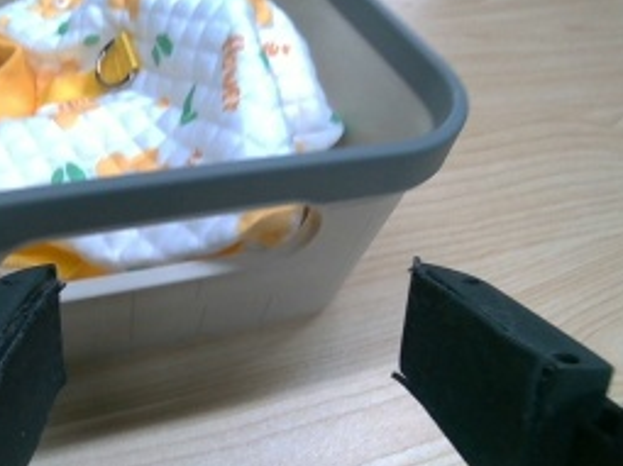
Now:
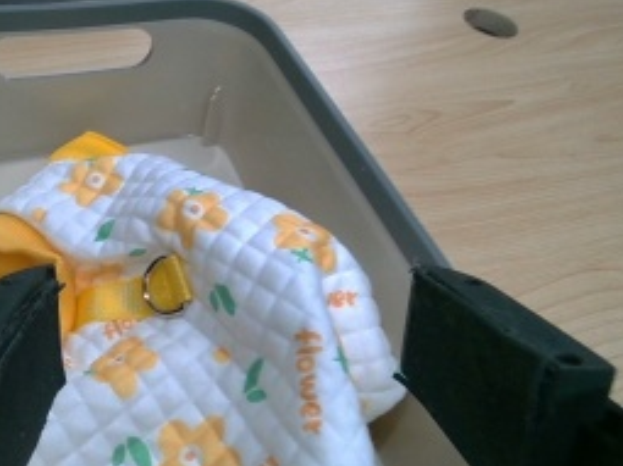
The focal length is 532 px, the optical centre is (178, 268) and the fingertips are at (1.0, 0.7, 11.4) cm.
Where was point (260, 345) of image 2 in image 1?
[193, 72]
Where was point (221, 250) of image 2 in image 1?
[162, 4]
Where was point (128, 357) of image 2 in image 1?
[74, 108]
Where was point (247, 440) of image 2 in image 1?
[178, 153]
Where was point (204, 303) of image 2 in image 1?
[148, 66]
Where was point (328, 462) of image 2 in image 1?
[242, 127]
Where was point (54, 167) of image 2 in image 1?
out of view
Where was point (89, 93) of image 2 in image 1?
out of view
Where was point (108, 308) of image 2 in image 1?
[64, 93]
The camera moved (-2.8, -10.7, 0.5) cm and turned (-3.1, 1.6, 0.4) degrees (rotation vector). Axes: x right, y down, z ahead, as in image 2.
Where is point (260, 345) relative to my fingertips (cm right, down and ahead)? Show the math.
In image 1: (193, 72)
Lens distortion: small
Corrected for the turn = (193, 72) rotated by (3.1, -1.6, -0.4) degrees = (177, 39)
Shift in y = 39 - 345 = -306 px
Pixels from centre = 39 - 268 = -229 px
Depth = (focal length * move down - pixels from centre * move ahead) / shift = (532 * (-10.7) - (-229) * 0.5) / (-306) = (-5692.4 - (-114.5)) / (-306) = -5577.9 / (-306) = 18.2 cm
Right of the camera = (x - centre x) * depth / focal length = (260 - 178) * 18.2 / 532 = 2.8 cm
Down from the camera = (y - centre y) * depth / focal length = (345 - 268) * 18.2 / 532 = 2.6 cm
From the fingertips = (right, down, depth) - fingertips = (2.8, 2.6, 18.2) - (1.0, 0.7, 11.4) = (1.8, 1.9, 6.8) cm
Would closing now pinch that exact spot? no
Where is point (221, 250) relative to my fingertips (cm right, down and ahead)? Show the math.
In image 1: (162, 4)
Lens distortion: small
Corrected for the turn = (162, 4) rotated by (3.1, -1.6, -0.4) degrees = (144, -33)
Shift in y = -33 - 250 = -283 px
Pixels from centre = -33 - 268 = -301 px
Depth = (focal length * move down - pixels from centre * move ahead) / shift = (532 * (-10.7) - (-301) * 0.5) / (-283) = (-5692.4 - (-150.5)) / (-283) = -5541.9 / (-283) = 19.6 cm
Right of the camera = (x - centre x) * depth / focal length = (221 - 178) * 19.6 / 532 = 1.6 cm
Down from the camera = (y - centre y) * depth / focal length = (250 - 268) * 19.6 / 532 = -0.7 cm
From the fingertips = (right, down, depth) - fingertips = (1.6, -0.7, 19.6) - (1.0, 0.7, 11.4) = (0.6, -1.4, 8.2) cm
Would closing now pinch that exact spot? no
